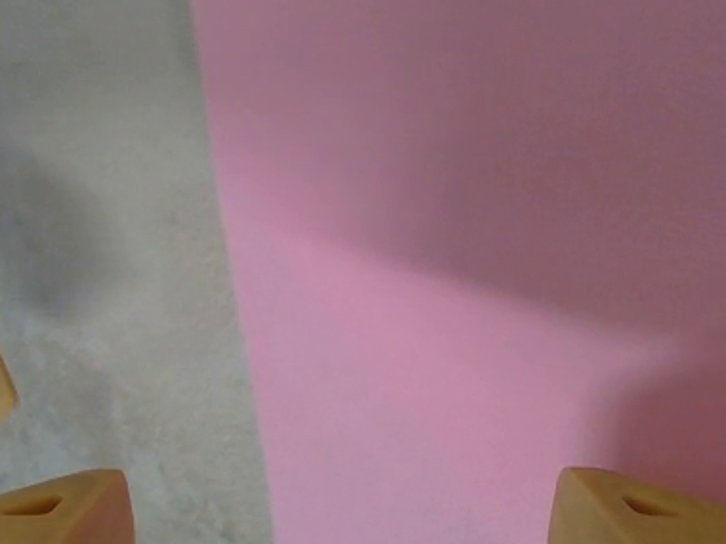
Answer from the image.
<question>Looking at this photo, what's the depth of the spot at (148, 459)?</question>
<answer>around 8.1 in</answer>
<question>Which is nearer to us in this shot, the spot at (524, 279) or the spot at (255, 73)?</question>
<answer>the spot at (524, 279)</answer>
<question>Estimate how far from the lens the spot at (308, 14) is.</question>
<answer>around 4.7 in</answer>
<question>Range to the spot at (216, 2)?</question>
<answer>around 5.2 in</answer>
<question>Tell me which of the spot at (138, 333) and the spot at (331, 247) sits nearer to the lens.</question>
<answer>the spot at (331, 247)</answer>
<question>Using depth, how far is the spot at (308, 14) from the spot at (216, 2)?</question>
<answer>around 0.9 in</answer>
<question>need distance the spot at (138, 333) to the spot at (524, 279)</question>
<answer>around 4.4 in</answer>
